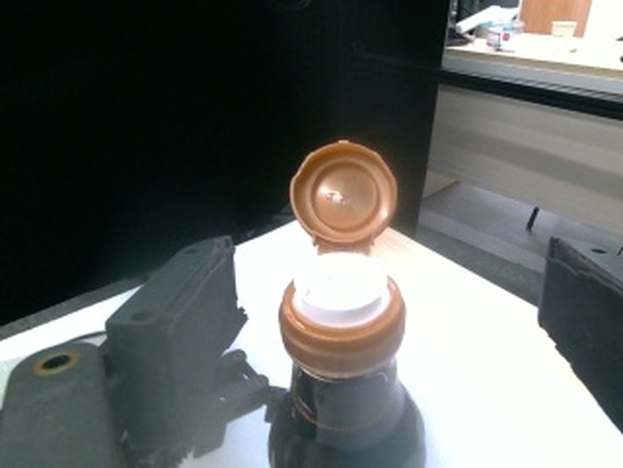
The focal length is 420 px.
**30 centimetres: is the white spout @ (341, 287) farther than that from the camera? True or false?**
false

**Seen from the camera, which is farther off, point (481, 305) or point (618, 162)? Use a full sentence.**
Of the pair point (481, 305) and point (618, 162), the one farther out is point (618, 162).

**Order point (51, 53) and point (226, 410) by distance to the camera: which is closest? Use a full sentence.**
Of point (51, 53) and point (226, 410), the camera is closer to point (226, 410).

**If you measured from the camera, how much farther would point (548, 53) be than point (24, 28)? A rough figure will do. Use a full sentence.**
Depth-wise, point (548, 53) exceeds point (24, 28) by 28 centimetres.

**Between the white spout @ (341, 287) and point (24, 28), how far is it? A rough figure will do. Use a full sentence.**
A string stretched from point (24, 28) to the white spout @ (341, 287) would measure 120 centimetres.

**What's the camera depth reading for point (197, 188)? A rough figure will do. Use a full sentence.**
From the lens, point (197, 188) is about 147 centimetres away.

